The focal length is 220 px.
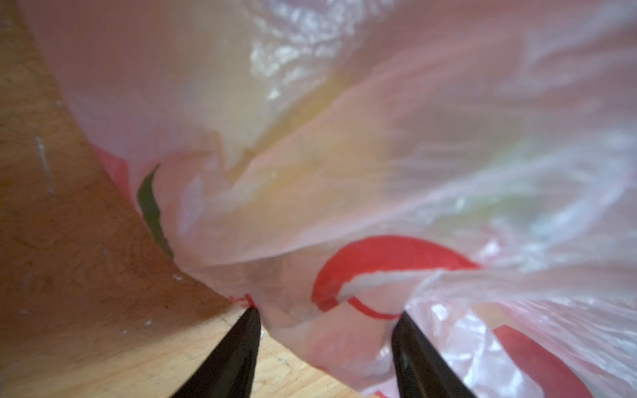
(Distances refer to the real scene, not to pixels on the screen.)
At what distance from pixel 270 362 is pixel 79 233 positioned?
0.110m

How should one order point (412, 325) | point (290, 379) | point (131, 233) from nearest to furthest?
point (412, 325) → point (131, 233) → point (290, 379)

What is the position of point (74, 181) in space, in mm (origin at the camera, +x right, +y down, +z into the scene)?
(-103, -4, 92)

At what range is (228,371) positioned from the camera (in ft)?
0.215

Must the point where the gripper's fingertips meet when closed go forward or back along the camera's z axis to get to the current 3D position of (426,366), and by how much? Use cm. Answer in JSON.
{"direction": "back", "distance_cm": 2.9}

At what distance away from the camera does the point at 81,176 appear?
0.093 meters

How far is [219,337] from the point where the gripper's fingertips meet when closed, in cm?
6.3

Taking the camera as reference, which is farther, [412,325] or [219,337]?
[219,337]

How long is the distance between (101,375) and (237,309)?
62 mm

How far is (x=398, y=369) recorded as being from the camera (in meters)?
0.085

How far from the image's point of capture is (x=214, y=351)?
0.069 m

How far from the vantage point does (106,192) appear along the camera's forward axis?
9.6 centimetres

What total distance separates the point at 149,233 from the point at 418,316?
12.7 cm

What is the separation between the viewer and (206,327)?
11.6 cm

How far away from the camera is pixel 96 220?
0.096m

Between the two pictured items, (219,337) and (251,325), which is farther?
(219,337)

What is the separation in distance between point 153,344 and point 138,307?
0.019 m

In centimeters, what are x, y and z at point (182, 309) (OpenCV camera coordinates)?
(-7.0, 5.5, 11.1)

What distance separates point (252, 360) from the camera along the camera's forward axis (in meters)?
0.088

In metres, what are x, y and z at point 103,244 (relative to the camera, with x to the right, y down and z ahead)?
(-0.097, 0.022, 0.098)

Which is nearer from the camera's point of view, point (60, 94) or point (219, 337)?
point (60, 94)

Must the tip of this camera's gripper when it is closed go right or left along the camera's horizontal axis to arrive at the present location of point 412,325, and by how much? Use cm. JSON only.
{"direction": "right", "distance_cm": 3.3}

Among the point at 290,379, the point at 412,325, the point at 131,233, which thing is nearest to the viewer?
the point at 412,325

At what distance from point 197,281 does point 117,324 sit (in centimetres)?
3.6

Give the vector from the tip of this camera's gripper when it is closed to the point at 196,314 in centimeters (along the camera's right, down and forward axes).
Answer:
(-6.4, 0.8, 1.9)

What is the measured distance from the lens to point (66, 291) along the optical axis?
0.313ft

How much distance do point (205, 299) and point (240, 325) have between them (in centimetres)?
4.7
